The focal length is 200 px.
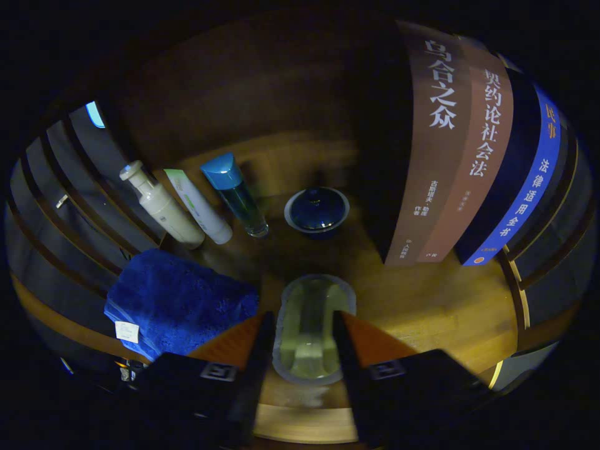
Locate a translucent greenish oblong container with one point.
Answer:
[309, 299]

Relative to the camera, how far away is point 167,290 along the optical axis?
0.170 meters

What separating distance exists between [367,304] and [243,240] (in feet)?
0.622

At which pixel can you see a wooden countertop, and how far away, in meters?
(437,312), 0.160 meters

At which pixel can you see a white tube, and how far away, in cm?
(199,207), 23.2 cm

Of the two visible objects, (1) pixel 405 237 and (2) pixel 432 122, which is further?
(1) pixel 405 237

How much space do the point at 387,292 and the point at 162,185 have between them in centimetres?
31.0

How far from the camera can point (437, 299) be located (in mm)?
169

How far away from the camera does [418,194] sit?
0.123m

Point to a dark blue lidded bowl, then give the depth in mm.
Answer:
(316, 211), 223 mm

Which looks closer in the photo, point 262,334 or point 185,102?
point 262,334

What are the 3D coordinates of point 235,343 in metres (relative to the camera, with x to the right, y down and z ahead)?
(-0.035, 0.072, 0.089)

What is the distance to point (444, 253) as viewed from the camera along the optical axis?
7.13 inches

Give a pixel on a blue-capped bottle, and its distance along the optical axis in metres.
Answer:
(237,197), 0.219 metres

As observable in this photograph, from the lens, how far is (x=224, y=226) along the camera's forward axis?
0.903 feet

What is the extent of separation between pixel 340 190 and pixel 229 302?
239 millimetres

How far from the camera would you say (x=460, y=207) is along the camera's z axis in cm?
12.4

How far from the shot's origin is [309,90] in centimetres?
19.2

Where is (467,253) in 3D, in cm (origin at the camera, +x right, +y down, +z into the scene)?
(18.7, 3.4, 16.9)

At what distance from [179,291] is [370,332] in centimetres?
17.7

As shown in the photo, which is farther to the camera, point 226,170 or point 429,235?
point 226,170

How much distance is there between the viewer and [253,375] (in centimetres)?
6.2

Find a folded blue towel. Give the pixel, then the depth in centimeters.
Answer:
(181, 299), 16.3 centimeters
